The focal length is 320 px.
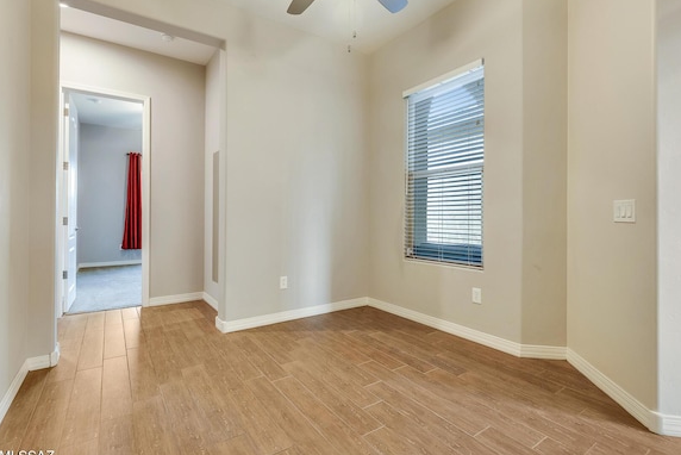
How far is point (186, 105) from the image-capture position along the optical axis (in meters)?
3.85

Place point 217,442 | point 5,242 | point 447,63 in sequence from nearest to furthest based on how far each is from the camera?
1. point 217,442
2. point 5,242
3. point 447,63

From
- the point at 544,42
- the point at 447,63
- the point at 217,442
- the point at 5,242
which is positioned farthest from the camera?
the point at 447,63

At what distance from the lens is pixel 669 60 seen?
62.3 inches

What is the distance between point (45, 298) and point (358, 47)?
3.61m

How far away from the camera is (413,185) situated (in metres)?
3.26

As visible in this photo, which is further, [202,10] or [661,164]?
[202,10]

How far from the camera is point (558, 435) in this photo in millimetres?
1537

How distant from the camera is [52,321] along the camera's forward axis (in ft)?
7.01

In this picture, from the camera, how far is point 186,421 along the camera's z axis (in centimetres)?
159

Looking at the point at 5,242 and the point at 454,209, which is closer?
the point at 5,242

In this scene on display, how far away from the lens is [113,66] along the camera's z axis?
11.2 feet

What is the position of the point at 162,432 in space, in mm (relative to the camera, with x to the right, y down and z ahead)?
(-844, 971, 1496)

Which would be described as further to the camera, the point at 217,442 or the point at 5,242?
the point at 5,242

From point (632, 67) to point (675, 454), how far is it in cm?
187

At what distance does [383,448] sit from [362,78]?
351 centimetres

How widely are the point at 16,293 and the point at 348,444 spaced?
2.11 meters

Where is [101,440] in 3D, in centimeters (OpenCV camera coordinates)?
(-109, 97, 143)

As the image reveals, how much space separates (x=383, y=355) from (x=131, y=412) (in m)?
1.60

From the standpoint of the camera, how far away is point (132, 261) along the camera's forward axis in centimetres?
696

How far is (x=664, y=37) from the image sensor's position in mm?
1585

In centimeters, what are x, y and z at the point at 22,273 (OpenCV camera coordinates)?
(-200, 29, 195)

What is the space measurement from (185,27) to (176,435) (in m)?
2.87
